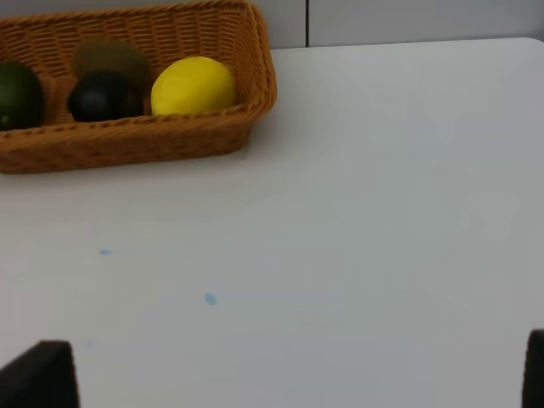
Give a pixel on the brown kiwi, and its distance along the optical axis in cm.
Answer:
(113, 55), 58.3 cm

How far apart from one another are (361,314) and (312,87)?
0.941ft

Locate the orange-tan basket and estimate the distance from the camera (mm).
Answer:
(117, 139), 491 mm

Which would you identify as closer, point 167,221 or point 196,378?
point 196,378

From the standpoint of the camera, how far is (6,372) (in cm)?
10.1

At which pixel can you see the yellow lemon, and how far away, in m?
(193, 87), 0.519 m

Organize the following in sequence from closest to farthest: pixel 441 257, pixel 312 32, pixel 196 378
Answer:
pixel 196 378, pixel 441 257, pixel 312 32

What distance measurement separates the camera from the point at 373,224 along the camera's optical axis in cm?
49.2

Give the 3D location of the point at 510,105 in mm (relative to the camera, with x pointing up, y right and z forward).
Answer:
(98, 239, 590)

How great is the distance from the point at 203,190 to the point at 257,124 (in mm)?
103

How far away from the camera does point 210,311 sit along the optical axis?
44.2 centimetres

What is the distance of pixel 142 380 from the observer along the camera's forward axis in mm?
407

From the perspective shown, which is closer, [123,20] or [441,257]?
[441,257]

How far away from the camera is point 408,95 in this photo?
61.1 centimetres

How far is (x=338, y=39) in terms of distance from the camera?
67.3 centimetres

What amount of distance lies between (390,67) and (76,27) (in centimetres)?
33.4

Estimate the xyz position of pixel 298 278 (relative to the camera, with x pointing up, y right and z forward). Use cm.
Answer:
(-5.8, 2.1, 45.9)

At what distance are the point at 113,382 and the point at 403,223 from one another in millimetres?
259

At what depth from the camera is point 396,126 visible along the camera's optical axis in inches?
22.78

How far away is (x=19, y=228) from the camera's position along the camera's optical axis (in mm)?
512
